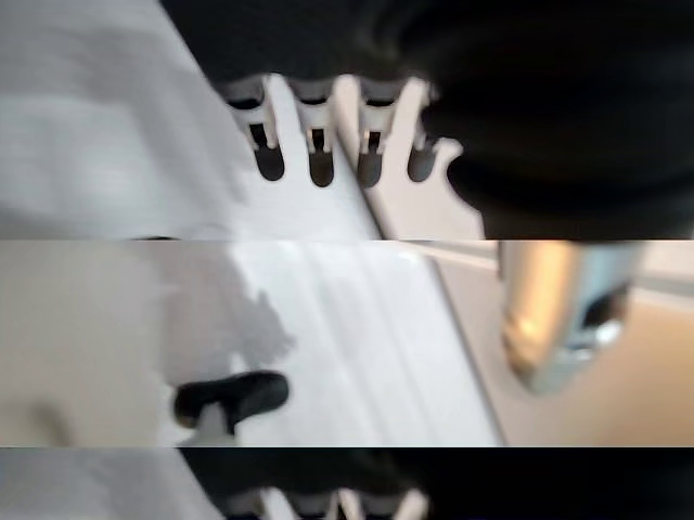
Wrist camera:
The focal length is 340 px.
Pixel (x=172, y=232) sits 56 cm from the camera.
Pixel (x=605, y=80) sits 6 cm from the camera.
Pixel (x=328, y=166) sits 19 cm from the camera.
